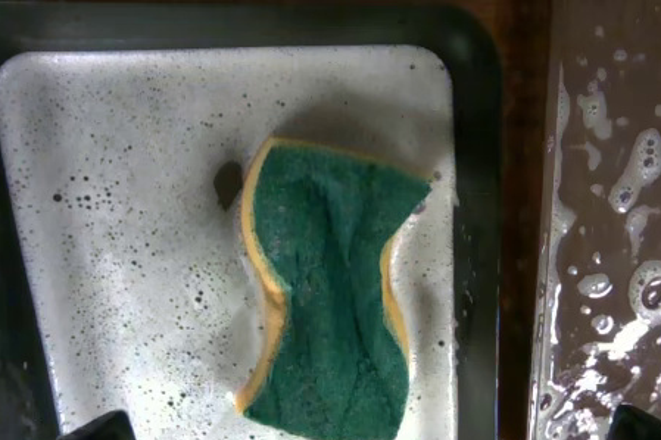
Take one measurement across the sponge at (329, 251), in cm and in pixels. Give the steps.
Actual size ≈ 11.4 cm
Opposite edges: (310, 437), (340, 150)
Apparent size = √((340 - 310)² + (437 - 150)²) = 289 px
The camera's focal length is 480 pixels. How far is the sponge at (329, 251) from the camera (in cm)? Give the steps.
Depth = focal length × actual size / apparent size = 480 × 11.4 / 289 = 18.9 cm
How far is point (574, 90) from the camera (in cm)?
21.6
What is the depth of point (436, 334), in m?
0.222
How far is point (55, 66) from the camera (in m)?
0.174
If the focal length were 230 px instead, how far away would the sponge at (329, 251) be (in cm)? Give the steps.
Depth = focal length × actual size / apparent size = 230 × 11.4 / 289 = 9.1 cm
